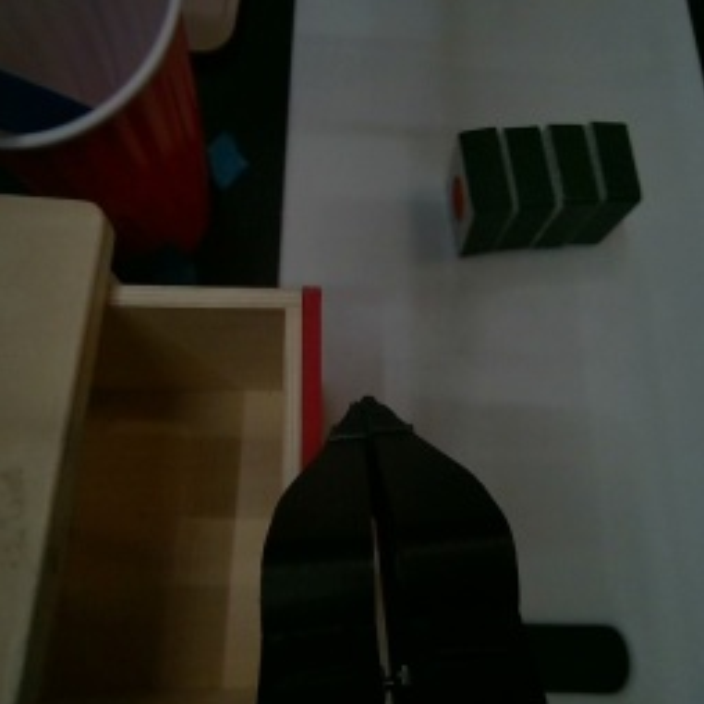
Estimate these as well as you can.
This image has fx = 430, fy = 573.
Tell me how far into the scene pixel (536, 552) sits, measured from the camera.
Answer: 20.8 cm
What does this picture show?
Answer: A dim overhead view shows a black gripper over a white surface, with an open wooden drawer, a red cup and a row of dark green sliced pieces nearby.
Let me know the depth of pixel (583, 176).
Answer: 21.0 cm
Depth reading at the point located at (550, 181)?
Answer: 21.0 cm
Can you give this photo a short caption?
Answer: A black gripper hovers beside an open wooden drawer with a red front edge.
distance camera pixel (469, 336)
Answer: 23.3 cm
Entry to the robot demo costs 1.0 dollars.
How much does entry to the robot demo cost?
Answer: Entry to the robot demo costs 1.0 dollars.
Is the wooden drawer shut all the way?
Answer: No, it's open.
